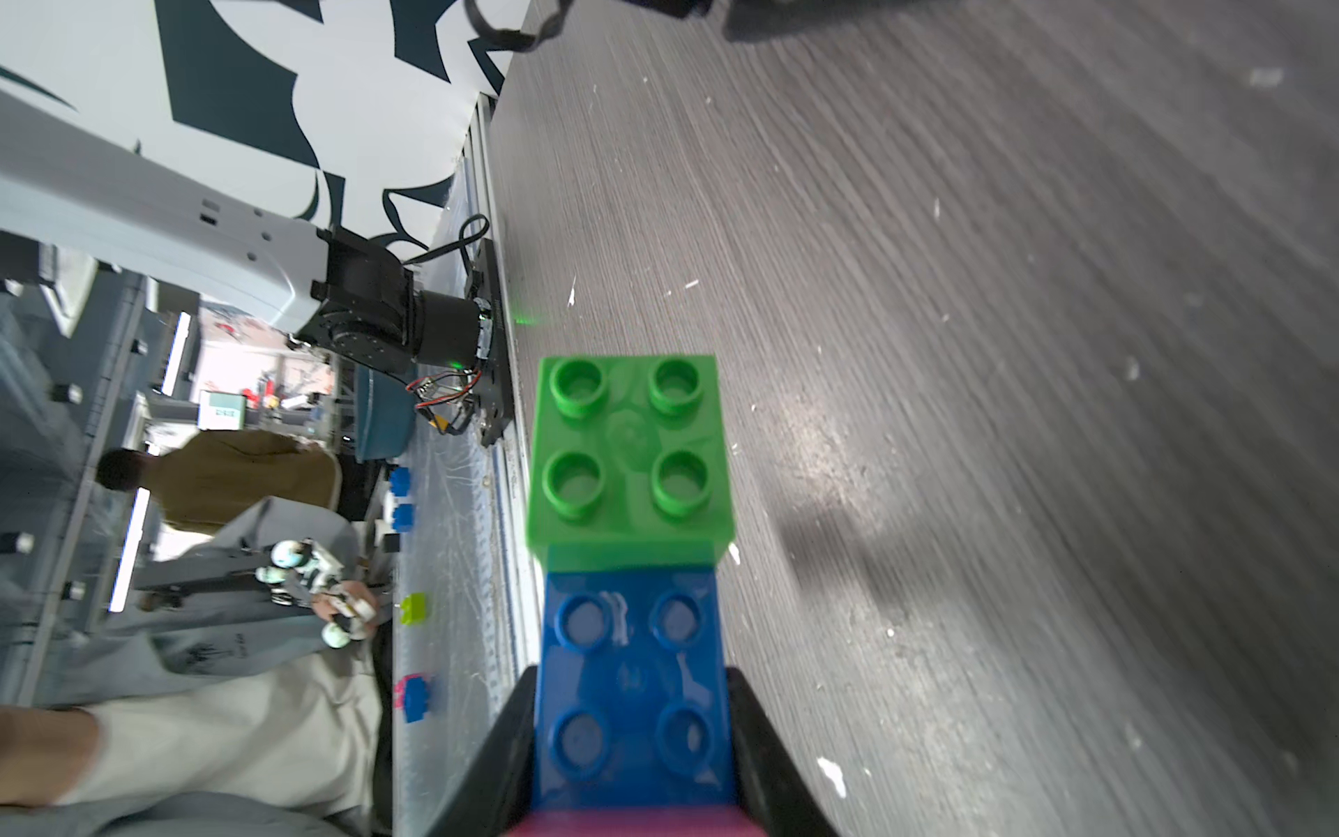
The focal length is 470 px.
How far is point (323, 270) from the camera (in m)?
0.34
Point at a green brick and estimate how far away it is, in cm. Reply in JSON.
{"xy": [630, 472], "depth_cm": 7.8}
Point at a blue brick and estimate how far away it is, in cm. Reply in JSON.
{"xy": [630, 695], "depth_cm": 7.4}
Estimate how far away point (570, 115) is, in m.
0.35
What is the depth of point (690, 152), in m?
0.23
